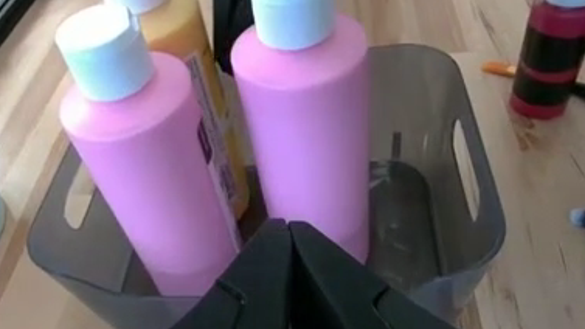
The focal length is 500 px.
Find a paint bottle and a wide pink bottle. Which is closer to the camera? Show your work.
Paint bottle: at (567, 6), depth ~ 26.7 cm
Wide pink bottle: at (300, 53), depth ~ 16.8 cm
Compare the depths: 16.8 < 26.7
Closer to the camera: wide pink bottle
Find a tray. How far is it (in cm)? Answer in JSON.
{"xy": [438, 224], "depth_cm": 27.7}
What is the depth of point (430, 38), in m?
0.396
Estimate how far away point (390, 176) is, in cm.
30.7
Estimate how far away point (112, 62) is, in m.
0.159
